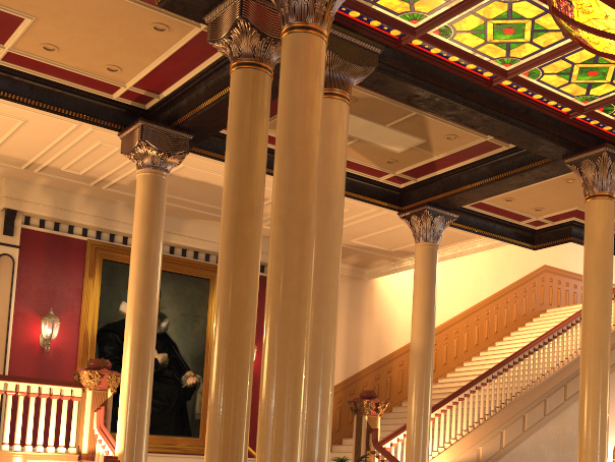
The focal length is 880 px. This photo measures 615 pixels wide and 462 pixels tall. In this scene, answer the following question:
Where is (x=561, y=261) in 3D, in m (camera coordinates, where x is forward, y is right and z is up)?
(22.44, 6.52, -0.71)

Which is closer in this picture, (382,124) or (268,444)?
(268,444)

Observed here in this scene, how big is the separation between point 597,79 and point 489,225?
5.08 meters

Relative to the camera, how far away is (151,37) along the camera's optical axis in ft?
31.3

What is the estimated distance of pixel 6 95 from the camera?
10530 millimetres

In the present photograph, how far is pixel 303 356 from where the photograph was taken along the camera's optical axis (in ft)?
21.9

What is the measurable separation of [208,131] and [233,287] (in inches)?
153

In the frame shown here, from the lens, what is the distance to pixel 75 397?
11.1 meters

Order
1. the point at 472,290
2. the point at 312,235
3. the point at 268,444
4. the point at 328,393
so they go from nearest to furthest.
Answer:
the point at 268,444, the point at 312,235, the point at 328,393, the point at 472,290

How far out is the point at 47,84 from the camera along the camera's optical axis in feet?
35.1

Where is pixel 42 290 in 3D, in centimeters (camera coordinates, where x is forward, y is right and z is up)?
(1483, -421, -100)

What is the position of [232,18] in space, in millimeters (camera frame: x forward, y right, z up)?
(7935, -621, 1712)

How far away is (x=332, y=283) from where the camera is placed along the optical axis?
796cm

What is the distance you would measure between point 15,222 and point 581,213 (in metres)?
8.88

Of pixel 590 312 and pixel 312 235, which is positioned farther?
pixel 590 312

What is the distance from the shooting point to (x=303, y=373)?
6.64m

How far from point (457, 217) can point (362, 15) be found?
5125 mm

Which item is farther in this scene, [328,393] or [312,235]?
[328,393]

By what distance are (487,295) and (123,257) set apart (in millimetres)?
8981

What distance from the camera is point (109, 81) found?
34.7ft

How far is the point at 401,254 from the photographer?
1748cm

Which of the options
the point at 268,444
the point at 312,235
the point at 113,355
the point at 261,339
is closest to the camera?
the point at 268,444

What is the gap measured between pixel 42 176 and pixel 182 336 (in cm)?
355
